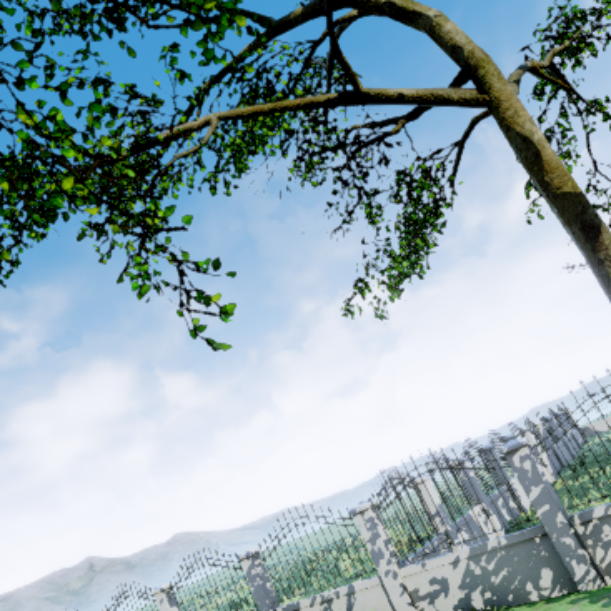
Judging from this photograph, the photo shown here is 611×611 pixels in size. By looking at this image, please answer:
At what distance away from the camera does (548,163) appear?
55.2ft

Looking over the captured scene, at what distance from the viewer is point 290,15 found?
75.8ft

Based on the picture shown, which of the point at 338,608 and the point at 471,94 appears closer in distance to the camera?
the point at 338,608

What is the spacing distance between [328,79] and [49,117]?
78.5 feet

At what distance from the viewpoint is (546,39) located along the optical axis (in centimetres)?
2877

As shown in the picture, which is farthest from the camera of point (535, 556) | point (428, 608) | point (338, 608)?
point (338, 608)

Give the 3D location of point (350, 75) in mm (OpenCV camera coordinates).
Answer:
(1290, -7341, 18685)

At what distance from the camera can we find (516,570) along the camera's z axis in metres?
8.84

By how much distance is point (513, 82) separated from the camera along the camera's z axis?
66.3ft

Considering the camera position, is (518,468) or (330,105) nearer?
(518,468)

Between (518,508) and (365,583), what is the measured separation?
31.1 feet

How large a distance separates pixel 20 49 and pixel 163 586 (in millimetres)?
12217

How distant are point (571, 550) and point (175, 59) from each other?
41.3 feet

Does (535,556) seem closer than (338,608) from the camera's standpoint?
Yes

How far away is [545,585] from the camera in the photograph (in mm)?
8610

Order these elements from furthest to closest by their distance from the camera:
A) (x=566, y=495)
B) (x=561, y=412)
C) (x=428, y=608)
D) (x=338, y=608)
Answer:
(x=561, y=412)
(x=566, y=495)
(x=338, y=608)
(x=428, y=608)

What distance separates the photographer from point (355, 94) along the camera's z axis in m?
19.0

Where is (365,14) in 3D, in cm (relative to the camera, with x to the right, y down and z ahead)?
(210, -1110, 2255)

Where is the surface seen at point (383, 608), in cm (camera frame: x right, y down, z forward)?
(147, 588, 988)

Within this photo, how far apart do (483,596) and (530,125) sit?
13527 mm

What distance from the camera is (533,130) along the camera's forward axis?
17.2 metres

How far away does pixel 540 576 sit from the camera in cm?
866

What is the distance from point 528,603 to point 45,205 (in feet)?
33.8
